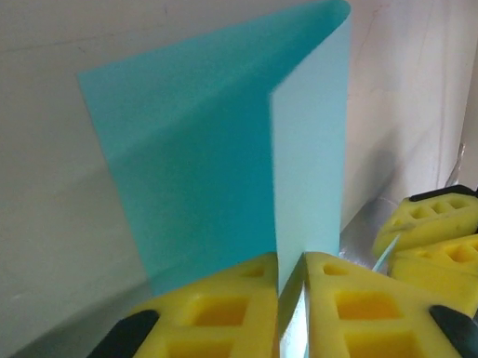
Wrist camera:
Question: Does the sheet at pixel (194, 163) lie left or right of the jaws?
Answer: Left

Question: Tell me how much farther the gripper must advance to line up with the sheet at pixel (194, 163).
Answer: 0.5 in

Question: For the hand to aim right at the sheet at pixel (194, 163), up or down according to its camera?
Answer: Up

